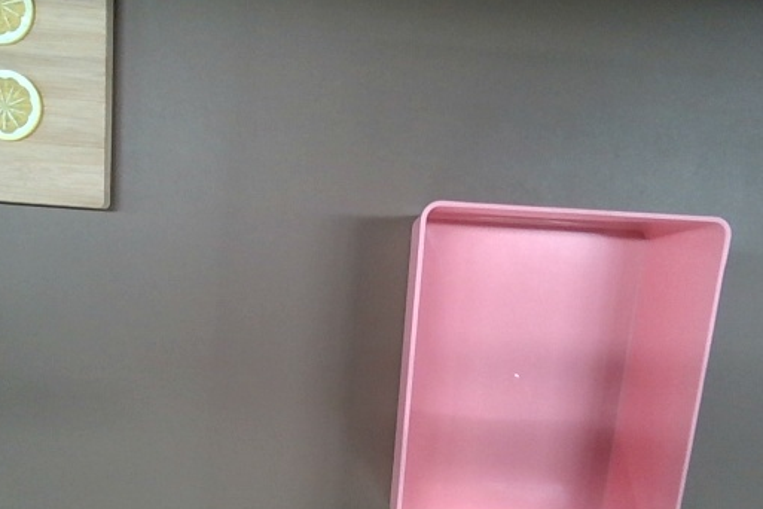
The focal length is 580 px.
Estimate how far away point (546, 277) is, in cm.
54.6
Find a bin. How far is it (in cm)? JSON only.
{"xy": [548, 407], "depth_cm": 57.1}
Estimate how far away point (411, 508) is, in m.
0.589
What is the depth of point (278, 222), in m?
0.536
